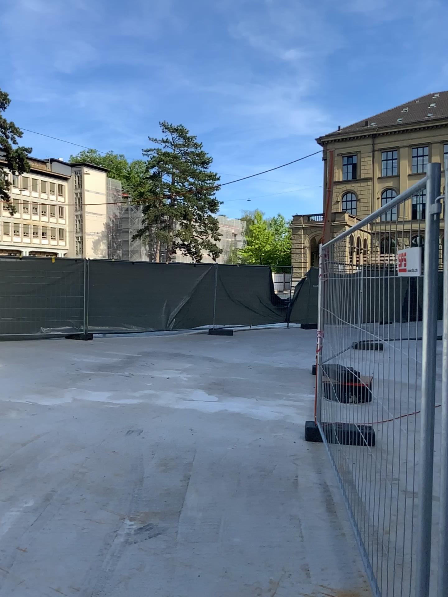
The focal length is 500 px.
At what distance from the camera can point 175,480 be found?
12.9ft

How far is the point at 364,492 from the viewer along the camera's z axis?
12.1ft

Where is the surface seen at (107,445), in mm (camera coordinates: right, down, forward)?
(-1076, 1427, 4605)

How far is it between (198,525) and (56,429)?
2.31m

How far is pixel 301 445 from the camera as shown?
4797 mm

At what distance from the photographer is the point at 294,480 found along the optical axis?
3.95m

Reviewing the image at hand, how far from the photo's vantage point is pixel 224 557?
2.87 meters

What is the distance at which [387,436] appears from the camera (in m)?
3.21

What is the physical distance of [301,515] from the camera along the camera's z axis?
3.37 meters

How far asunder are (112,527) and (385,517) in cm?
177

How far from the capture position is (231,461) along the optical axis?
14.3ft

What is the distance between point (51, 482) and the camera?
12.5 feet

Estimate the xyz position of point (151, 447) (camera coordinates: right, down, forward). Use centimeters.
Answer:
(-66, 145, 461)

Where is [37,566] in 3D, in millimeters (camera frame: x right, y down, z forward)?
(-1026, 1519, 2738)
